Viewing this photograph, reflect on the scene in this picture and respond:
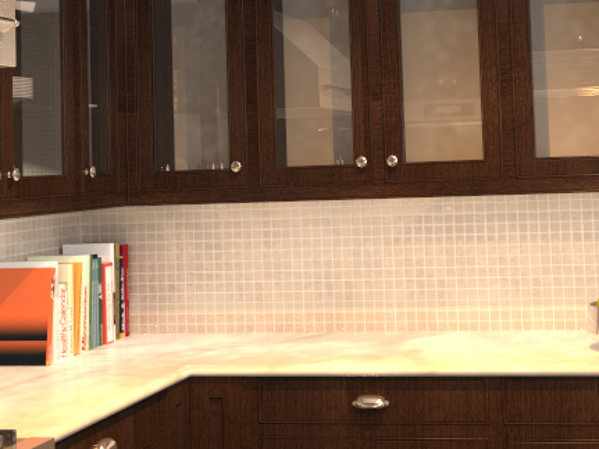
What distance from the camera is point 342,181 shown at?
366 cm

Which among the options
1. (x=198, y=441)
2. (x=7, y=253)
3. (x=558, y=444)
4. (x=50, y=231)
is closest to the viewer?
(x=558, y=444)

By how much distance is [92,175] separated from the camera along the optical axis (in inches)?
140

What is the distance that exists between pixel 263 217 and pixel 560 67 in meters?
1.13

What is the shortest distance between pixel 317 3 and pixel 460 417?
4.19ft

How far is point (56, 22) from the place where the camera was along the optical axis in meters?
3.42

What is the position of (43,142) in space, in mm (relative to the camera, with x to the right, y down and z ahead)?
(-683, -224, 3358)

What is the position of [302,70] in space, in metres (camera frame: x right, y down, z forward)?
(0.01, -0.46, 3.68)

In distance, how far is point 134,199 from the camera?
3.84 metres

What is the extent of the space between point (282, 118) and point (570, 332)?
1.09 metres

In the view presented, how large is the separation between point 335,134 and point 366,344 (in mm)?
629

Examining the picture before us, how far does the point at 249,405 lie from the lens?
345 centimetres

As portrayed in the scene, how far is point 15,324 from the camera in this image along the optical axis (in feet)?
11.9

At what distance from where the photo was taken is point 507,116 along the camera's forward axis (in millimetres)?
3507

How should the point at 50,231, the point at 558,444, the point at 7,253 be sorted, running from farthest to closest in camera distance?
the point at 50,231 → the point at 7,253 → the point at 558,444

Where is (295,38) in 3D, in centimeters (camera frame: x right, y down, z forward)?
(-1, -56, 368)

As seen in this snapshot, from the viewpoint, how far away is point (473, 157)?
11.6ft

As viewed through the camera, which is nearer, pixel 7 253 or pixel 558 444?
pixel 558 444

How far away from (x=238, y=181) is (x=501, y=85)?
33.3 inches

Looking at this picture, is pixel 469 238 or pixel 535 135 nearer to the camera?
pixel 535 135

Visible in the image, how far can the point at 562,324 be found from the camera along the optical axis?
3.80 meters

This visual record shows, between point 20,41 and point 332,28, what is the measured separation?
926 mm

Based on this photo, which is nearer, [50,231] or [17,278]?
[17,278]
